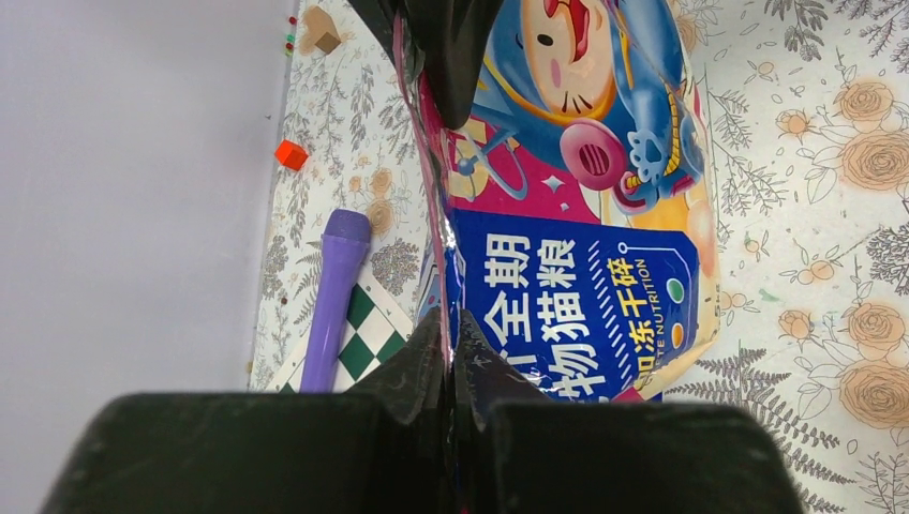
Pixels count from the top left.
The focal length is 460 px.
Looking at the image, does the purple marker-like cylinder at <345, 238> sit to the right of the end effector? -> no
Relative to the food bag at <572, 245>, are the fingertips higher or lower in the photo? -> lower
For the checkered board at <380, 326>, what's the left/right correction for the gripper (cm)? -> 7.7 centimetres to the left
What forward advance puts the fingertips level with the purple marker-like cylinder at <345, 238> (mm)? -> 235 millimetres
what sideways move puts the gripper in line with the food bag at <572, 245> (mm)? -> 50 millimetres to the right
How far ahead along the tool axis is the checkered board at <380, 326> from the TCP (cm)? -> 17.3 centimetres
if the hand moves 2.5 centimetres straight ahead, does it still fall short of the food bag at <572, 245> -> yes
